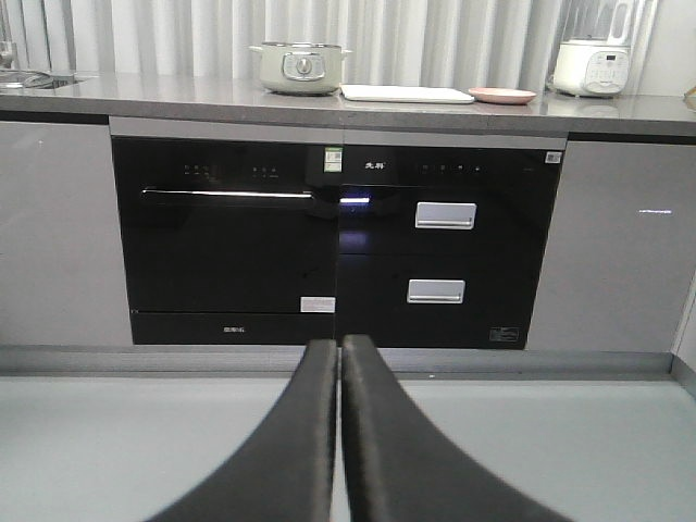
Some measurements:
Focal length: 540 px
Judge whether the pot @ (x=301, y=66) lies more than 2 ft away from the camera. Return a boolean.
true
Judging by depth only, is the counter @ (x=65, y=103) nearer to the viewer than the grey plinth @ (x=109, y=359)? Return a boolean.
true
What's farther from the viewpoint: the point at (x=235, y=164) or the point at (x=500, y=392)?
the point at (x=500, y=392)
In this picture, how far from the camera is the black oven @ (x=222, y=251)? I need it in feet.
4.8 ft
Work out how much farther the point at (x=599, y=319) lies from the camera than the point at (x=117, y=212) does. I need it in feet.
0.8 ft
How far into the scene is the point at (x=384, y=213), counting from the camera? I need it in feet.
4.9 ft
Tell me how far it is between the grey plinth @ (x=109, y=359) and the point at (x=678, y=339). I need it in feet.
5.7 ft
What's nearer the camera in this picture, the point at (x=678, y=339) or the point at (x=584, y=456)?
the point at (x=584, y=456)
